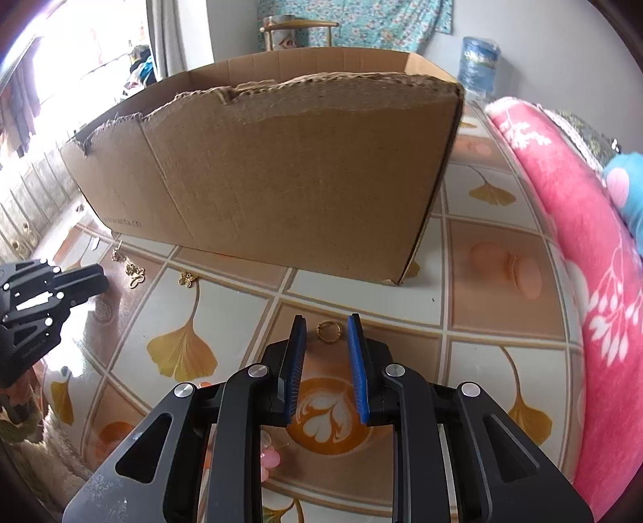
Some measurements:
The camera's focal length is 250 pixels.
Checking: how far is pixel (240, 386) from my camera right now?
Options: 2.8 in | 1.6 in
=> 2.8 in
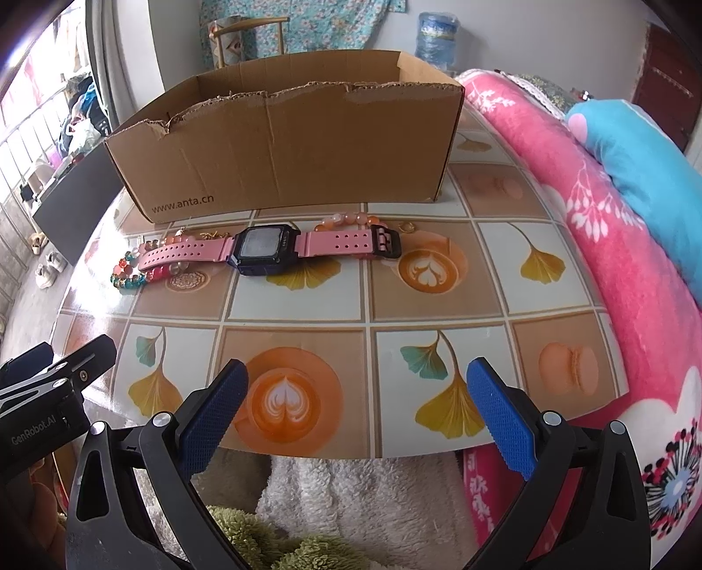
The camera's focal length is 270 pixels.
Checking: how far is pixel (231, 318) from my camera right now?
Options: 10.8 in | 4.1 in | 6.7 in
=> 6.7 in
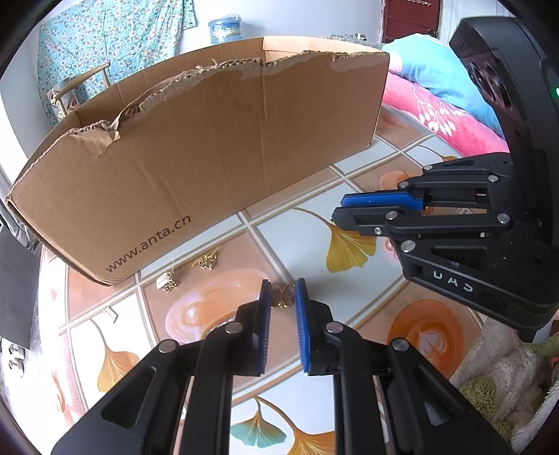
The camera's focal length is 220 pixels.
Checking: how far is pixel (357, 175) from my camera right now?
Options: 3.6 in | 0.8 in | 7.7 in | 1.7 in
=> 7.7 in
